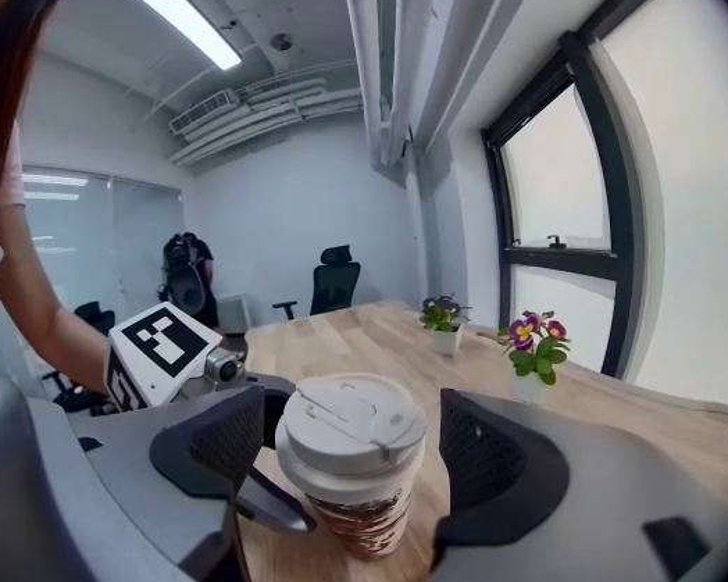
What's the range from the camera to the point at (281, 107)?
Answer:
1.80 m
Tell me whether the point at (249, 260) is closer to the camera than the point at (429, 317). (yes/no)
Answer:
no
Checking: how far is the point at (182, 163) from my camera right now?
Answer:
2.12 m
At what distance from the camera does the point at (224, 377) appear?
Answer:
0.14 m
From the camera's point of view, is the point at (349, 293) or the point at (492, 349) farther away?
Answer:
the point at (349, 293)
